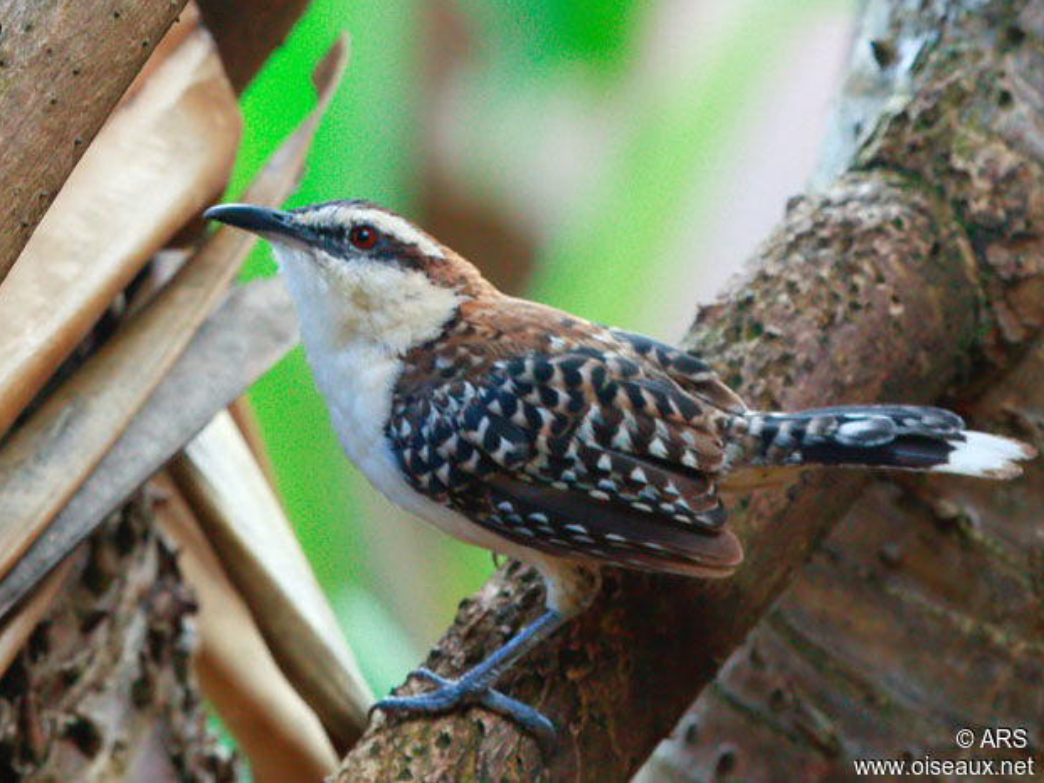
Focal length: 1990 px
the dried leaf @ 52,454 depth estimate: 38cm
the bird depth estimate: 40cm
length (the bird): 17cm
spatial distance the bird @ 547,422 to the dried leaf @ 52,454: 10cm
